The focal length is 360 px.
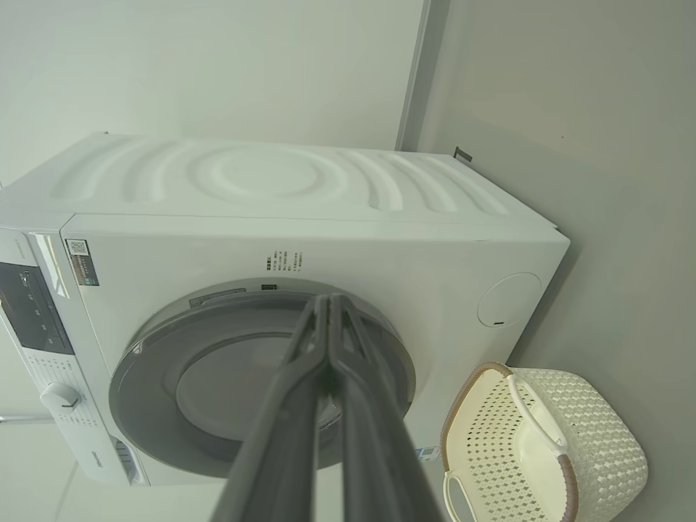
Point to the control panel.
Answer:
[25,305]

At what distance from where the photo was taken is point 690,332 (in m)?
0.35

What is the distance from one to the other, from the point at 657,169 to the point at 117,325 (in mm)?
597

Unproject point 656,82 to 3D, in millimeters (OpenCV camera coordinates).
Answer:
(316, -183, 366)

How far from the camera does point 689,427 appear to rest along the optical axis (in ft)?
1.17

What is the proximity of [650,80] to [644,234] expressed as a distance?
0.527 feet

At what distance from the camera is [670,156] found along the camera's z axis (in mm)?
360

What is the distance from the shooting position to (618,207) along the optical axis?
0.42m

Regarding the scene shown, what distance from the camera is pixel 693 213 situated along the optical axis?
0.34 meters

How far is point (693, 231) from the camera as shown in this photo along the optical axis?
0.34 meters

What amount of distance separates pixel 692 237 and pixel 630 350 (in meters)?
0.14

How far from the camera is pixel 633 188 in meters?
0.40

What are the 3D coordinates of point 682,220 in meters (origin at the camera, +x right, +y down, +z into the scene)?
(0.326, -0.039, 0.353)

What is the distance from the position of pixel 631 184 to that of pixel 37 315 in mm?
665

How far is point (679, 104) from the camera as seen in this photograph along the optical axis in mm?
347
